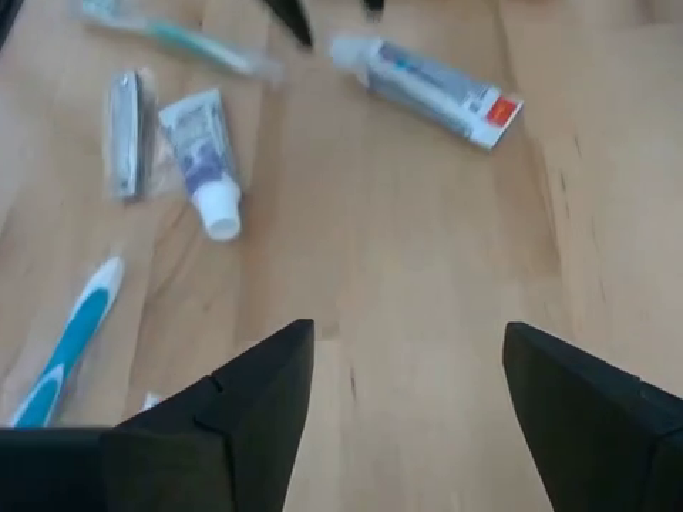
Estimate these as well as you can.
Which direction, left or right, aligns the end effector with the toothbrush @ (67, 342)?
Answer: left
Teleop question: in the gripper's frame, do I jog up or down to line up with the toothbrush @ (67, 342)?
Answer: down
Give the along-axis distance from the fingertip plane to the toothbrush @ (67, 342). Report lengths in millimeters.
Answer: 77mm
